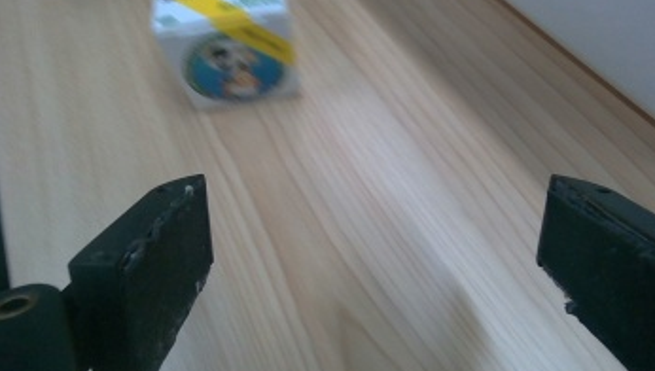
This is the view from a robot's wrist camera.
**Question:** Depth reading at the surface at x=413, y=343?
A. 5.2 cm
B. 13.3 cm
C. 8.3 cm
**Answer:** B.

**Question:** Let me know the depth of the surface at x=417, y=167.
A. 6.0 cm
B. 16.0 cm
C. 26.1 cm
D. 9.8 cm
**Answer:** B.

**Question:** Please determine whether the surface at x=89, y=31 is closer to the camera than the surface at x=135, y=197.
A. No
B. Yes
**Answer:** A.

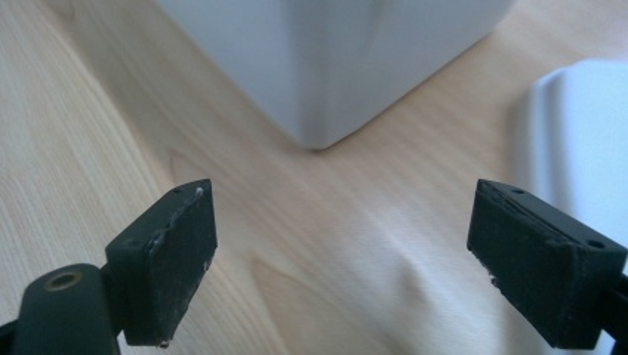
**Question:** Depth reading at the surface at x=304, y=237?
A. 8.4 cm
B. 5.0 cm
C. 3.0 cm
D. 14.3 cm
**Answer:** D.

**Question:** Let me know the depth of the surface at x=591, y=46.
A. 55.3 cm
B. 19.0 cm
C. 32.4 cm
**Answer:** B.

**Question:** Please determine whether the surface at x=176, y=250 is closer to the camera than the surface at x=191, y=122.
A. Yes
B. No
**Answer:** A.

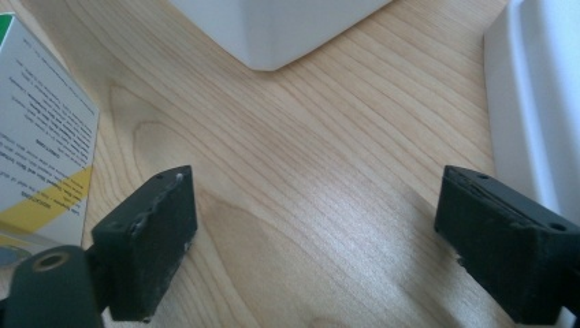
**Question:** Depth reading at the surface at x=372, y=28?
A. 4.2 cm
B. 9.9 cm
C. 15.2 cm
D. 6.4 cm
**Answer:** C.

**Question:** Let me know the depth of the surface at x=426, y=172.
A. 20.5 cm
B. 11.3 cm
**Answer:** B.

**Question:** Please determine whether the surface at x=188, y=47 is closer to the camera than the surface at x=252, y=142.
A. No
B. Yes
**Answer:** A.

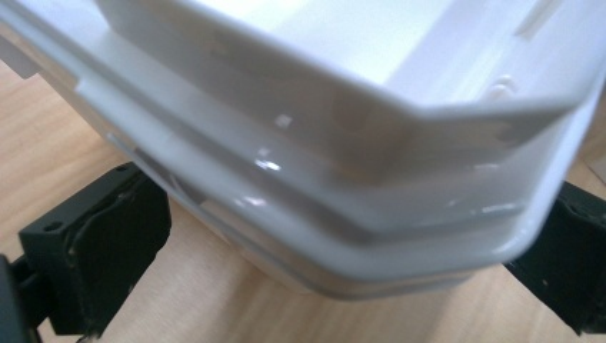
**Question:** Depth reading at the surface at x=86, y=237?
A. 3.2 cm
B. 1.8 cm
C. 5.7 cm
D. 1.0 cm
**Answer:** C.

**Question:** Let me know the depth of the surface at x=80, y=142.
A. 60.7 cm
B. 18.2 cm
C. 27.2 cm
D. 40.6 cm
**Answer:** B.

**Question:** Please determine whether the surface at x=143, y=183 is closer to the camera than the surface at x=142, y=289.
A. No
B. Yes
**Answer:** B.

